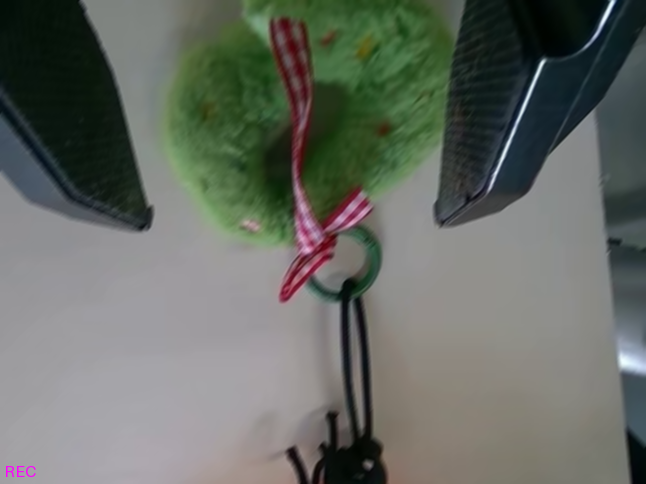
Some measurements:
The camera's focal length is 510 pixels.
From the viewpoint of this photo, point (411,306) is 0.158 m away.
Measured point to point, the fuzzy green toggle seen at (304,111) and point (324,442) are 0.112 m apart.
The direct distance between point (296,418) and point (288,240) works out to 0.067 m.
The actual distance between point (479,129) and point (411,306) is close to 0.092 m.
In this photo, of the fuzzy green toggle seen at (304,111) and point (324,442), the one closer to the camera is the fuzzy green toggle seen at (304,111).
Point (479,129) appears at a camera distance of 0.074 m.
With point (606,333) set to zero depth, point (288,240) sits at -0.041 m.
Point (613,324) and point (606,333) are 0.004 m apart.
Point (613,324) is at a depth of 0.173 m.
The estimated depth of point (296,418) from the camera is 0.167 m.
